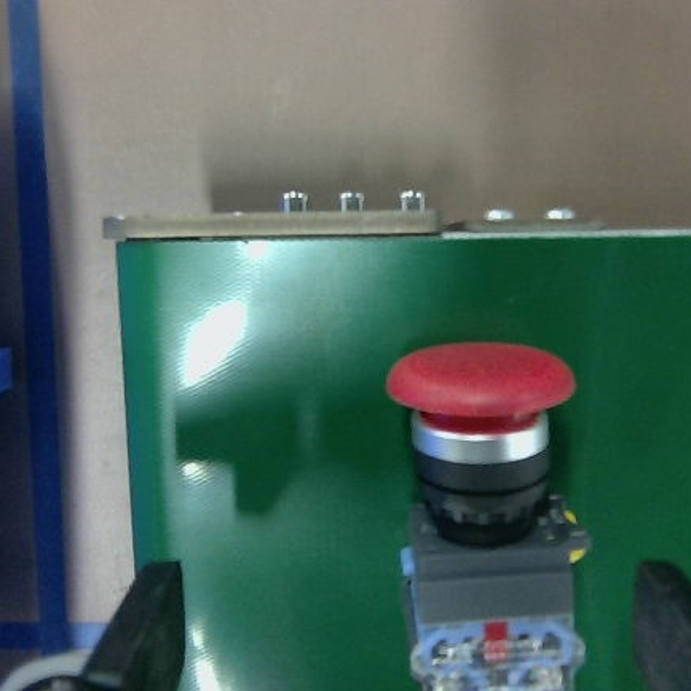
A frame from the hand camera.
Q: Is the red button near (458, 379) within a radius of 0.024 m around the gripper fingertips? Write 1 for yes and 0 for no.
A: 0
